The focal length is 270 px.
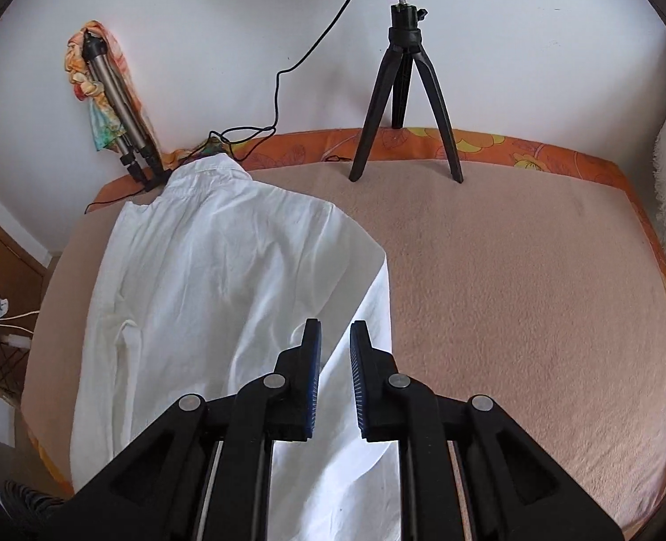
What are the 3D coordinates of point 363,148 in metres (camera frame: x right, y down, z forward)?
(0.034, -0.134, 0.276)

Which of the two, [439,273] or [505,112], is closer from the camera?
[439,273]

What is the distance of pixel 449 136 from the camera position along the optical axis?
9.67 inches

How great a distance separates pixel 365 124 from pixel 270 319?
217mm

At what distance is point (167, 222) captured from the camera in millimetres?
304

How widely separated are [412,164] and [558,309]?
23.5 centimetres

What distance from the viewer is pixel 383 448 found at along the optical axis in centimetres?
15.5

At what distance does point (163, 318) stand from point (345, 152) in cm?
29.5

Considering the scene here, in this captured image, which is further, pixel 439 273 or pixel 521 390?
pixel 439 273

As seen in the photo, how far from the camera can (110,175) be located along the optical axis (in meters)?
0.444

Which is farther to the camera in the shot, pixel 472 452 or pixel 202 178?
pixel 202 178

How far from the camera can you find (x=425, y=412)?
0.063 m

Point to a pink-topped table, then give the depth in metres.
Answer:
(530, 289), 0.209 metres

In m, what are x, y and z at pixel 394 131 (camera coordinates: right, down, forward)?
(0.088, -0.195, 0.341)

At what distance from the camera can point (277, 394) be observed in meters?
0.072

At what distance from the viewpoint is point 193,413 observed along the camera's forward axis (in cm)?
6.2

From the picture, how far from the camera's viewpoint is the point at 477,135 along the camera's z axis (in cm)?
31.7

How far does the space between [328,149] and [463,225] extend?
204mm
